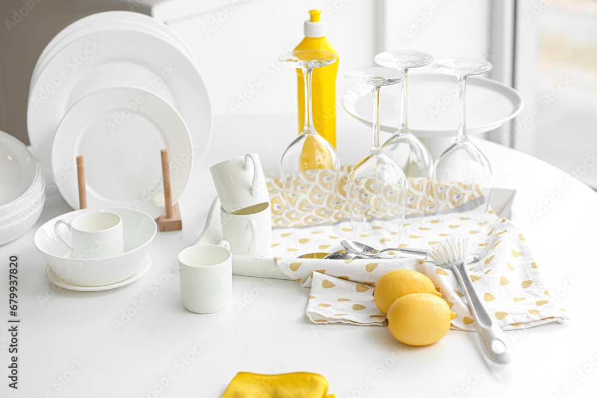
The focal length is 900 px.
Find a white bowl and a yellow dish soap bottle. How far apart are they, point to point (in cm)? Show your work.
White bowl: at (98, 267), depth ~ 103.3 cm
Yellow dish soap bottle: at (319, 80), depth ~ 129.8 cm
Offset in the image plane ~ 36.2 cm
Depth offset = 129.8 - 103.3 = 26.5 cm
Total distance = sqrt(offset in the image plane**2 + depth offset**2) = sqrt(36.2**2 + 26.5**2) = 44.9 cm
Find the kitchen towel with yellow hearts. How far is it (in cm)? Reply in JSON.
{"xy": [360, 276], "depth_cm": 102.9}
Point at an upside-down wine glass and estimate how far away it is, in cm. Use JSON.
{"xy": [377, 173], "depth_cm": 111.5}
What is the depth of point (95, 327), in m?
0.99
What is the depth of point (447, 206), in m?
1.19
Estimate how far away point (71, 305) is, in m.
1.04
